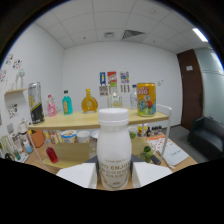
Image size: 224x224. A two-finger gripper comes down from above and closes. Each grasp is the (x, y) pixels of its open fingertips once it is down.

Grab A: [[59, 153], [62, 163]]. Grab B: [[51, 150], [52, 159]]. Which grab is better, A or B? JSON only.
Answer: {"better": "B", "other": "misses"}

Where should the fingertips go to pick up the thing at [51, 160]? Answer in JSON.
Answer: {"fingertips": [[44, 156], [59, 152]]}

